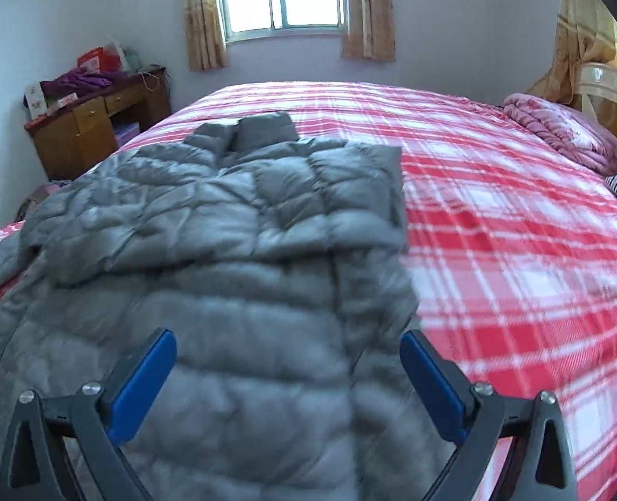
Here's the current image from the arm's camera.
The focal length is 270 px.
Operator: Which one is deeper in the image, the red-and-white plaid bedspread near [514, 235] or the spot at pixel [247, 422]?
Robot: The red-and-white plaid bedspread near [514, 235].
Operator: Quick check: how far is the red-and-white plaid bedspread near [514, 235] from the spot at pixel [232, 443]? Roughly is fine.
Robot: 34 cm.
Operator: What depth does the camera see the spot at pixel [413, 448] at? Roughly is fine.
Robot: 11 cm.
Operator: How far is the spot at pixel [195, 413] from the spot at pixel [225, 315]? Roughly is fine.
Robot: 7 cm.
Operator: please estimate depth for the spot at pixel [232, 443]
Roughly is fine.
Robot: 12 cm.
